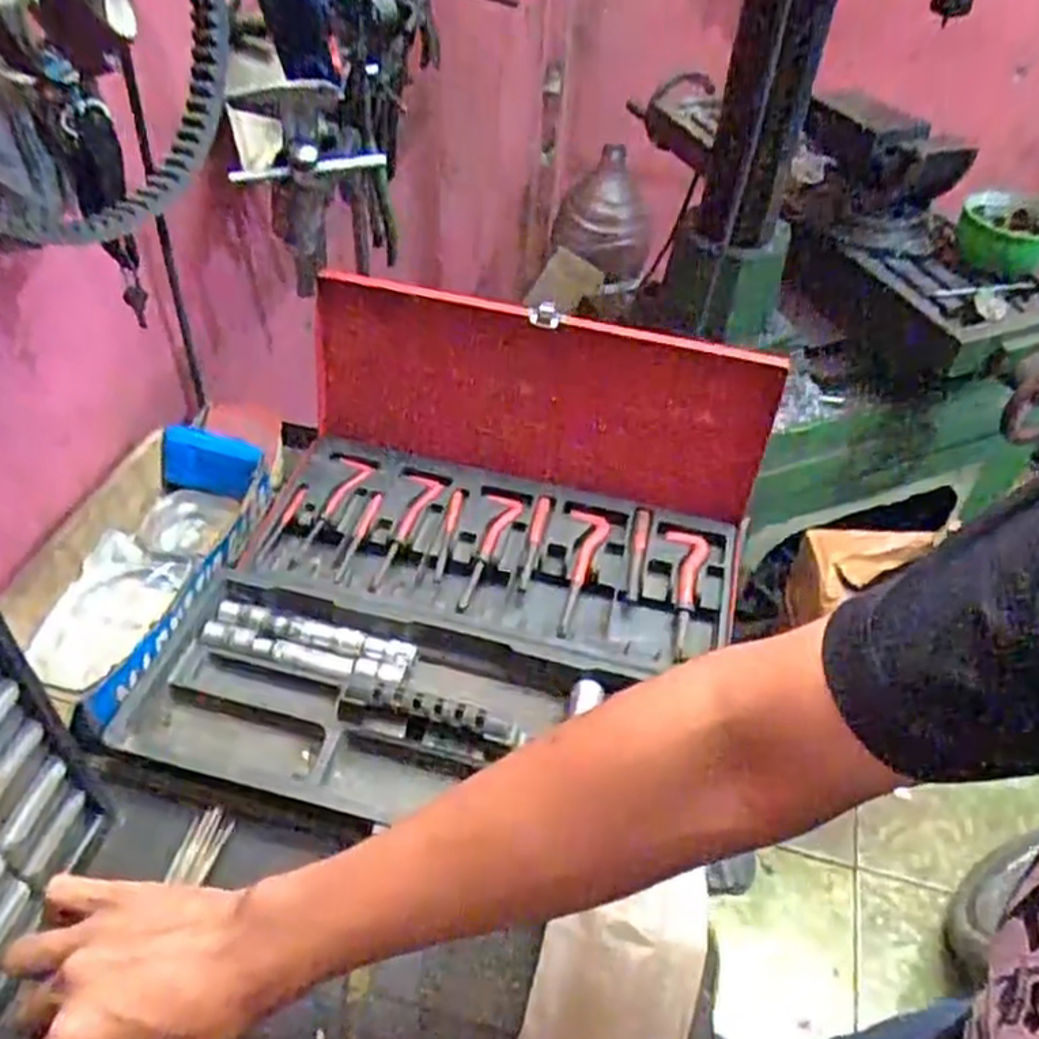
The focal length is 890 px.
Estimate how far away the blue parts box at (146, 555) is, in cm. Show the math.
Opposite edges: (253, 443), (55, 705)
Real size ≈ 24.6 cm
Apparent size = √((253 − 55)² + (705 − 443)²) = 328 px
Distance from the camera = focal length × real size ÷ apparent size = 890 × 24.6 ÷ 328 = 66.8 cm
